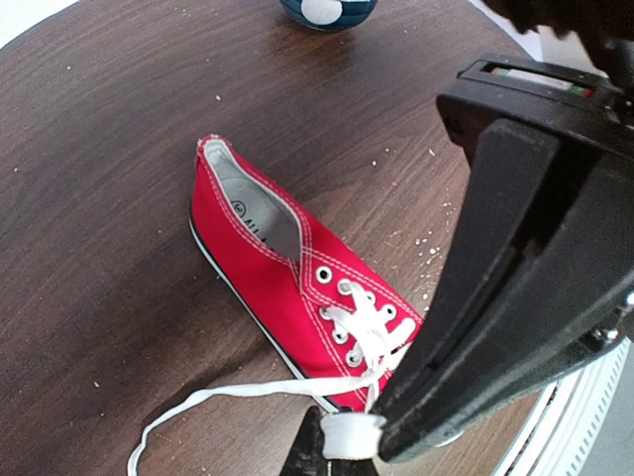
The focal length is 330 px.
camera distance: point (449, 118) less than the dark blue bowl near (327, 11)?
Answer: Yes
camera distance: point (96, 62) less than the sneaker near (288, 279)?
Answer: No
camera distance: point (269, 282) less than point (394, 210)?
Answer: Yes
camera distance: point (301, 252) less than point (512, 51)?
Answer: Yes
Compute the depth of point (118, 406) in camera coordinates. Tell me briefly.
Answer: Maybe 18.0cm.
Between the sneaker near (288, 279) and the dark blue bowl near (327, 11), what's the distance? Tell me briefly.
Answer: 26.7cm or so.
Let me check the distance from point (118, 406) to point (512, 51). Tell me briefly.
Answer: About 67.9cm, straight-line.
